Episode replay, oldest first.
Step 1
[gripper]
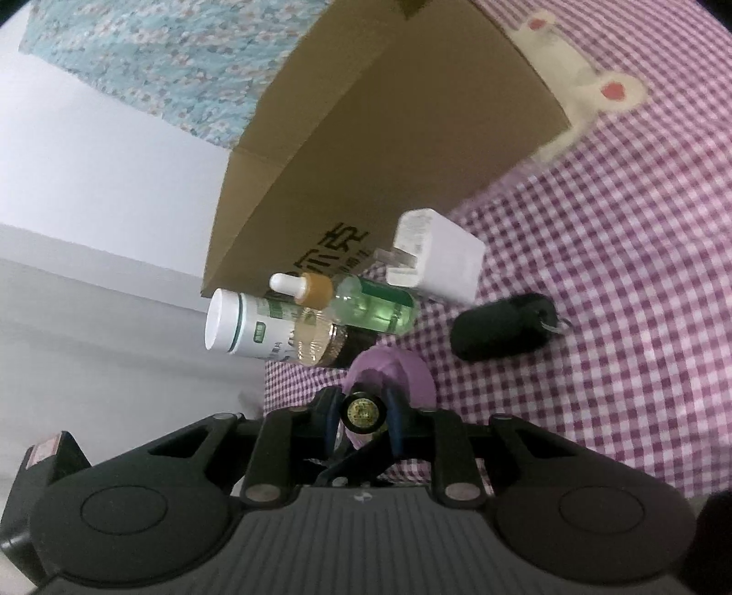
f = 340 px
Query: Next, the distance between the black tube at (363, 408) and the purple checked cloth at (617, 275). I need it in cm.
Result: 12.4 cm
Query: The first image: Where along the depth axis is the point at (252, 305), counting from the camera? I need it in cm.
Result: 25.4 cm
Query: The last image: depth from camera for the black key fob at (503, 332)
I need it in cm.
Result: 15.5 cm
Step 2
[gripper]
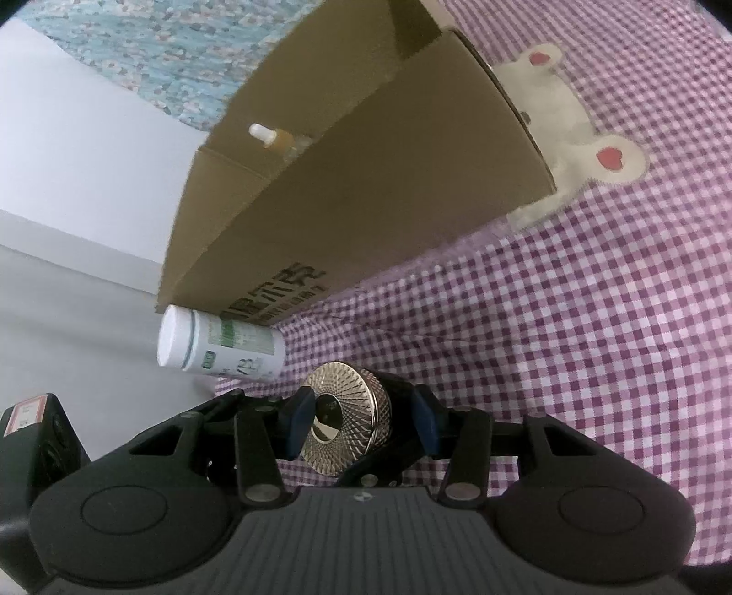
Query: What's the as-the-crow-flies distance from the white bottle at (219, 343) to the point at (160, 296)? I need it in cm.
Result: 8.4 cm
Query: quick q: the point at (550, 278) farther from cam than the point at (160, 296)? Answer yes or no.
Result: no
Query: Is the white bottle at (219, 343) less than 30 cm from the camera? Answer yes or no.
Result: yes
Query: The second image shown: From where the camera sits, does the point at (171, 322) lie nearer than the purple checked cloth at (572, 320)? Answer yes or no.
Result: no
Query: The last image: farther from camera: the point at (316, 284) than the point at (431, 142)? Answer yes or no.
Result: yes
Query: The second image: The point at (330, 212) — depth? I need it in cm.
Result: 16.3 cm
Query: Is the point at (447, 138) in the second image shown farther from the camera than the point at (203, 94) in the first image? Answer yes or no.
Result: no
